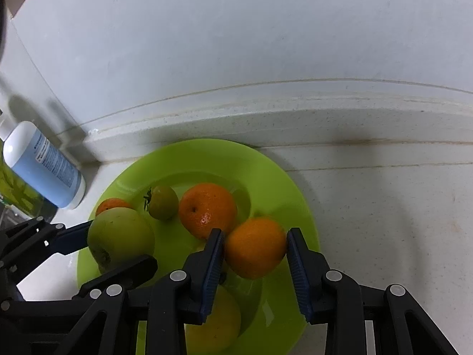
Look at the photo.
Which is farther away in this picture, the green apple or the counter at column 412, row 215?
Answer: The counter
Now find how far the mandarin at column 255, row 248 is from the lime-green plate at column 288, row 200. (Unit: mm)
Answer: Roughly 63 mm
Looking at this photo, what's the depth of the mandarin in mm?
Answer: Roughly 102 mm
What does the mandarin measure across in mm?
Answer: Roughly 34 mm
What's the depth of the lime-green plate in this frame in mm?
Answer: Roughly 158 mm
